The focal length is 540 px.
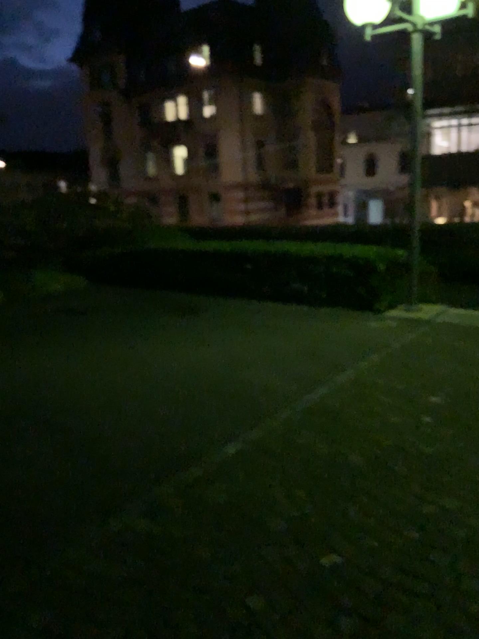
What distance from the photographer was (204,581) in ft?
7.03

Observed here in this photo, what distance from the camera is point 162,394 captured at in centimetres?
422

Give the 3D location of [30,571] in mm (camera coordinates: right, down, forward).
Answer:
(-862, 1070, 2238)

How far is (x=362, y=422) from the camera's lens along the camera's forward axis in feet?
11.6

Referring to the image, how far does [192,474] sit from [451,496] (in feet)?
4.38

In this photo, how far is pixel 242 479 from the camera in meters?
2.90

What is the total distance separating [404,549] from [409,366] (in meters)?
2.48

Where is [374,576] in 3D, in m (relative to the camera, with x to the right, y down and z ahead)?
(0.54, 1.04, 2.13)

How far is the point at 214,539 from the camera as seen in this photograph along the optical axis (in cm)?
241

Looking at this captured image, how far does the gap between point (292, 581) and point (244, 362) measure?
2.88 m

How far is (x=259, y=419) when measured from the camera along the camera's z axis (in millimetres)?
3660

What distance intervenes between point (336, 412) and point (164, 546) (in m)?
1.72

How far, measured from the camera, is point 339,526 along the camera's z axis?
8.07 feet

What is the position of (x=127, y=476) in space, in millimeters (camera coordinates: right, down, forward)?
(-610, 900, 2969)

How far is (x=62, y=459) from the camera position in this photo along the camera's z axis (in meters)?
3.20

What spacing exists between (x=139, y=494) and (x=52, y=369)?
250 cm

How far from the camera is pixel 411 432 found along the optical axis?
11.1 ft
